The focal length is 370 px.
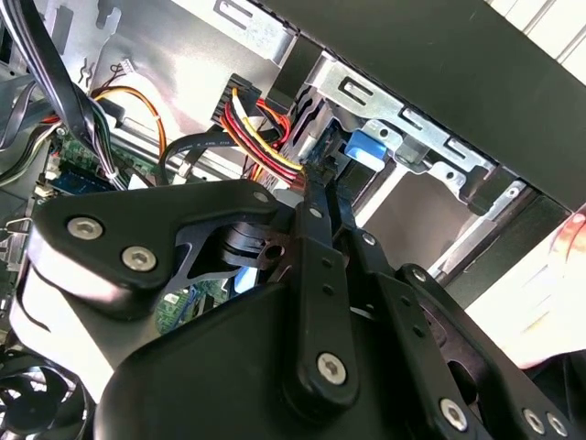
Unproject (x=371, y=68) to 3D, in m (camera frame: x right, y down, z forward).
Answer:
(0.026, -0.048, 0.117)

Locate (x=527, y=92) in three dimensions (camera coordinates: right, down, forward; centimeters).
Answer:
(8.0, -4.3, 12.2)

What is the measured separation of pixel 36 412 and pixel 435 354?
370 millimetres

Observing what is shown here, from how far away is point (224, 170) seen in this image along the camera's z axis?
31.8cm

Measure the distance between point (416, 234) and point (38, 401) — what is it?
0.351m

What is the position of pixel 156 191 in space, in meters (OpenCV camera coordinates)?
(-0.034, -0.007, 0.091)

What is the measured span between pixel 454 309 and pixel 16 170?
0.336 metres

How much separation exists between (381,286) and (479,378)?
0.033m

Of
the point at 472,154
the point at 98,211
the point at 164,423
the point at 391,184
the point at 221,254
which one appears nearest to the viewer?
the point at 164,423

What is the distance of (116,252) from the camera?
71 mm

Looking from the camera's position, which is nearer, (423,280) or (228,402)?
(228,402)

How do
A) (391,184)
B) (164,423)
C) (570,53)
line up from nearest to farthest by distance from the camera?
(164,423), (391,184), (570,53)

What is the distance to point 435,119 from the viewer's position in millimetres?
126

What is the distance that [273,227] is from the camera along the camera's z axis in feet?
0.365

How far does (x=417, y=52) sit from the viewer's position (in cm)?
11.5

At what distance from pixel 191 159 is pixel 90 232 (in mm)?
183

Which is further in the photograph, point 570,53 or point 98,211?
point 570,53

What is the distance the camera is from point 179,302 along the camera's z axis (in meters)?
0.375

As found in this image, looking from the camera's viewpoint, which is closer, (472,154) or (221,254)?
(221,254)

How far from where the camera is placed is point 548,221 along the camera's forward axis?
0.148m

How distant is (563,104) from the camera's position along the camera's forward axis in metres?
0.125

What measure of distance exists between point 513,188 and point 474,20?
69 mm

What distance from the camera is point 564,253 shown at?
0.349 m
